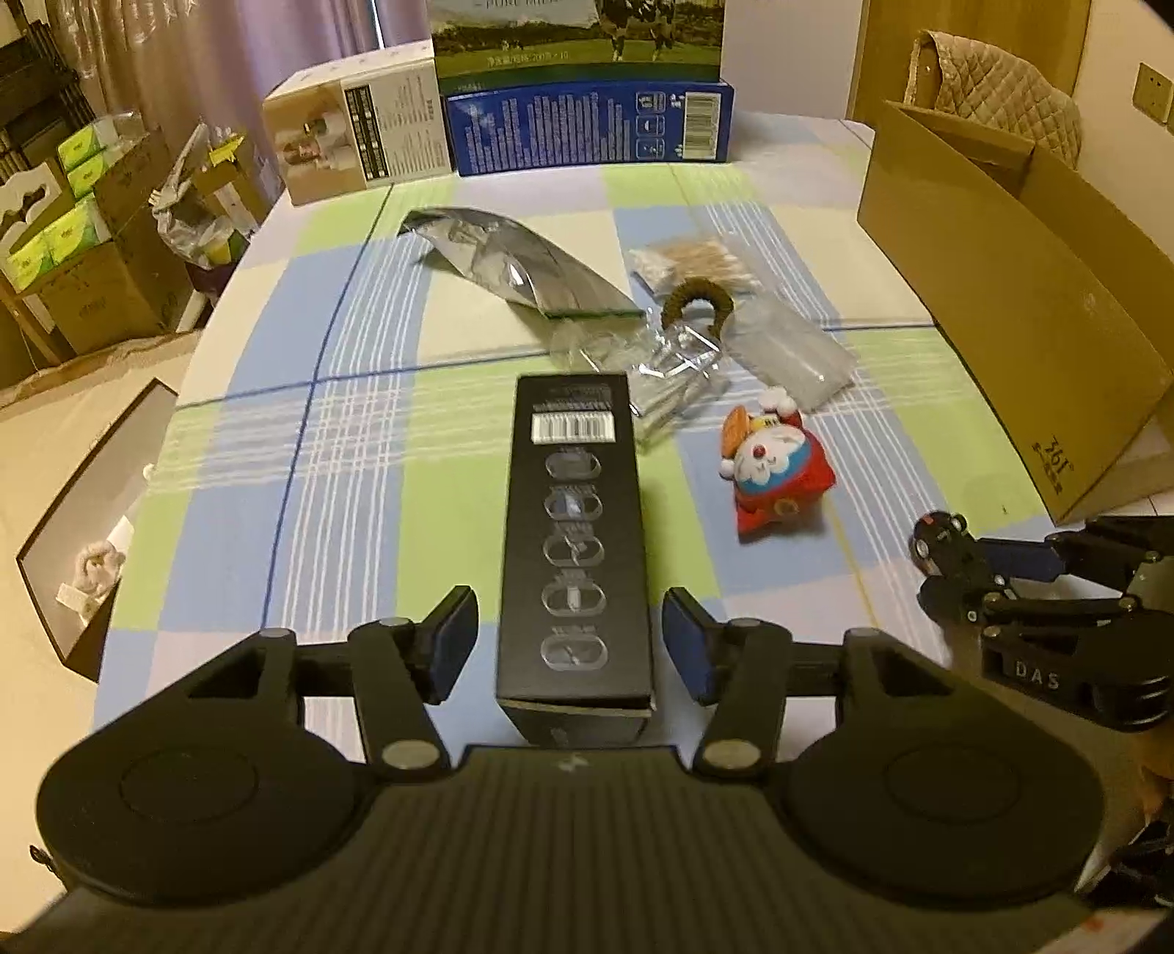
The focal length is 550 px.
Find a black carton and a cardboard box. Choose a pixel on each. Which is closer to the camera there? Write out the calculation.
Black carton: at (577, 637), depth ≈ 13.9 cm
Cardboard box: at (352, 124), depth ≈ 43.0 cm
Depths: 13.9 < 43.0
Answer: black carton
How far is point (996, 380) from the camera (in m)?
0.288
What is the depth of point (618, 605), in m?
0.145
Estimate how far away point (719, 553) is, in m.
0.253
